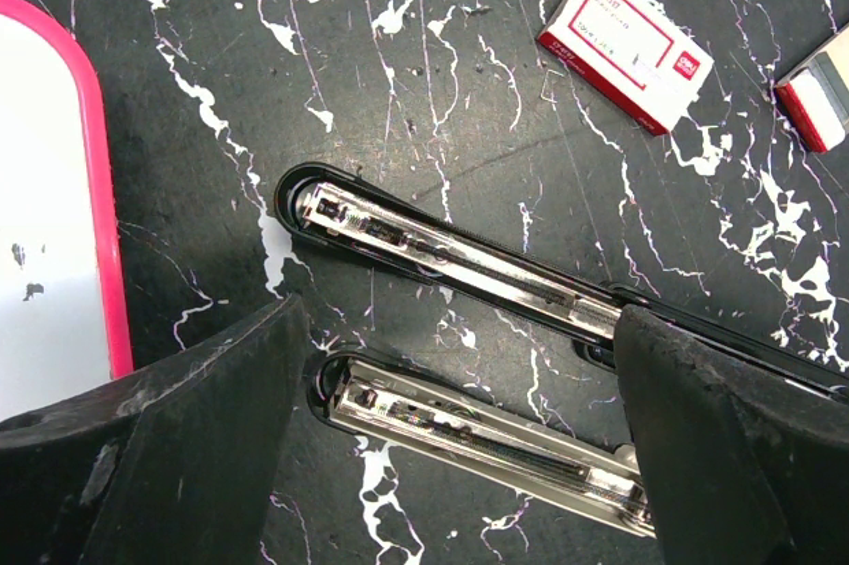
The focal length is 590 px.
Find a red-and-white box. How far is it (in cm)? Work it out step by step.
Position in the image: (610, 34)
Edges: (596, 88), (658, 12)
Apparent size = √((658 − 596)² + (88 − 12)²) = 98 px
True size ≈ 4.2 cm
Distance = focal length × true size ÷ apparent size = 590 × 4.2 ÷ 98 = 25.3 cm
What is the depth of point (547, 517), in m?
0.26
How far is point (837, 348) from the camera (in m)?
0.29
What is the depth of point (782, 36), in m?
0.28
